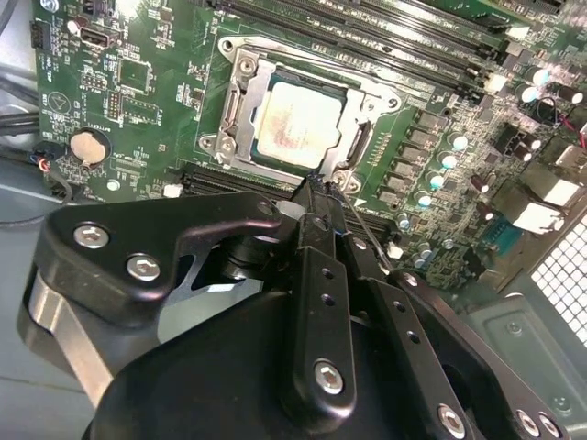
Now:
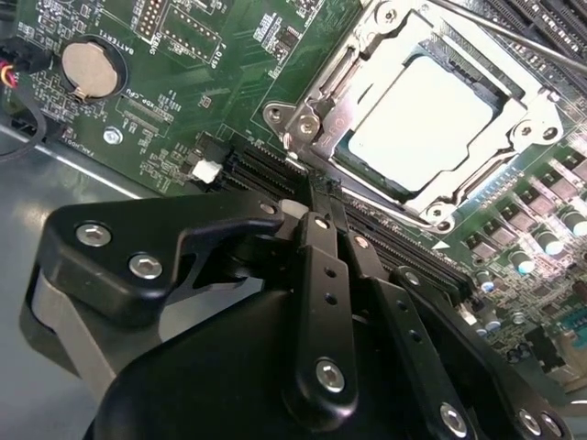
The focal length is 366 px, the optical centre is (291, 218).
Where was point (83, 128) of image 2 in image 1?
[94, 185]
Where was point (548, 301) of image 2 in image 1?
[464, 224]
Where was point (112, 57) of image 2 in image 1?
[98, 136]
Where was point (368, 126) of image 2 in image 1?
[265, 134]
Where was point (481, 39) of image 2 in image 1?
[315, 60]
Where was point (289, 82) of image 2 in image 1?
[208, 120]
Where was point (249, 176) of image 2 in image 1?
[205, 187]
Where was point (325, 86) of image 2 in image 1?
[227, 117]
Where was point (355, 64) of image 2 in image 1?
[240, 99]
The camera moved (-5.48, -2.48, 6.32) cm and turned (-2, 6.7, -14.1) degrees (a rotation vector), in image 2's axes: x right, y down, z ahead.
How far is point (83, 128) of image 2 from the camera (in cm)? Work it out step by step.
In image 1: (94, 185)
Lens distortion: small
With the camera's turn undone = (94, 185) rotated by (2, -6.7, 14.1) degrees = (51, 113)
Parallax in x = 51 - 83 = -32 px
Pixels from centre = 51 - 291 = -240 px
Depth = (focal length · move right - pixels from centre · move ahead) / parallax = (366 · (-5.48) - (-240) · 6.32) / (-32) = (-2005.68 - (-1516.8)) / (-32) = -488.88 / (-32) = 15.3 cm
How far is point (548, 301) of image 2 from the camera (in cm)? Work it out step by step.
In image 1: (464, 224)
Lens distortion: small
With the camera's turn undone = (464, 224) rotated by (2, -6.7, 14.1) degrees = (410, 246)
Parallax in x = 410 - 548 = -138 px
Pixels from centre = 410 - 291 = 119 px
Depth = (focal length · move right - pixels from centre · move ahead) / parallax = (366 · (-5.48) - 119 · 6.32) / (-138) = (-2005.68 - 752.08) / (-138) = -2757.76 / (-138) = 20.0 cm
